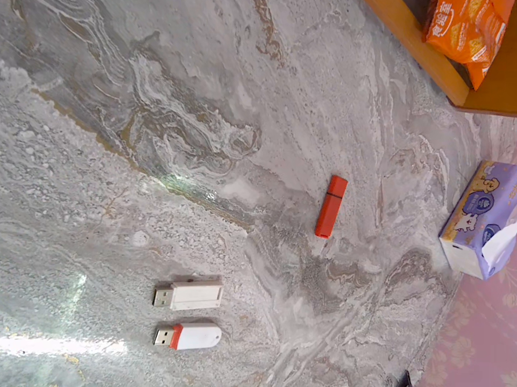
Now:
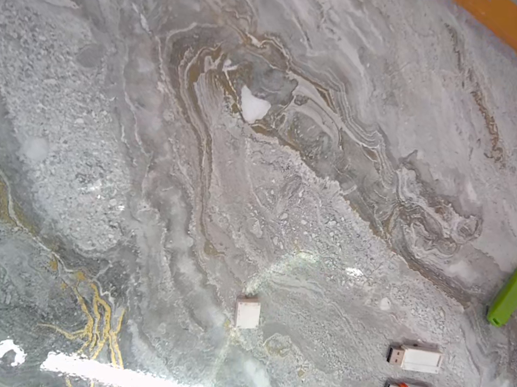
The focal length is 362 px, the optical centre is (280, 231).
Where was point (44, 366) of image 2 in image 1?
out of view
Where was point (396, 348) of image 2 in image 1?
[163, 288]
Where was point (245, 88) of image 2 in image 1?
out of view
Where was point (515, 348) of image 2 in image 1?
[307, 265]
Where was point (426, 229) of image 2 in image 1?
[188, 142]
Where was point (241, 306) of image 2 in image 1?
out of view
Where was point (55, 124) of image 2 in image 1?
out of view
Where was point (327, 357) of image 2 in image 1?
[60, 315]
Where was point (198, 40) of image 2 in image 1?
out of view
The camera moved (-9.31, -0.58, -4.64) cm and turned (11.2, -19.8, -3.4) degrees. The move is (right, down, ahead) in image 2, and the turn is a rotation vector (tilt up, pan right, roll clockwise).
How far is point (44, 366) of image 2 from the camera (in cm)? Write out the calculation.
Same point in image 1: out of view, so can't triangulate
Depth ~ 21.6 cm
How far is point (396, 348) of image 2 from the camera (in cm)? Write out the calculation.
Same point in image 1: (163, 288)
Lens distortion: small, but non-square pixels can throw off triangulation
Depth ~ 30.4 cm
